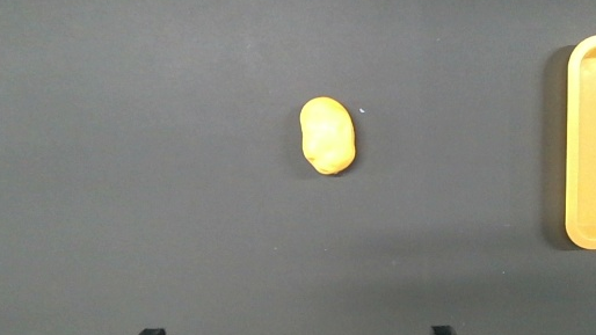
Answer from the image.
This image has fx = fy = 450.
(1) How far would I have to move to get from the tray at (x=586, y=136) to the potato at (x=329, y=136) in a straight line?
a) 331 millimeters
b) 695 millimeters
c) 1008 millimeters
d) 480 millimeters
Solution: a)
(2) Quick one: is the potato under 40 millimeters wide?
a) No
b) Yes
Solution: a)
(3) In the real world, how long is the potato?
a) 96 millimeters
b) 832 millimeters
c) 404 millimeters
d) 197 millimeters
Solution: a)
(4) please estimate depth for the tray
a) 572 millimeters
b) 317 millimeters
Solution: a)
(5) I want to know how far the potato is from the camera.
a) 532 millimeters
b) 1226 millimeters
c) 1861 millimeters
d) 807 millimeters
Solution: a)
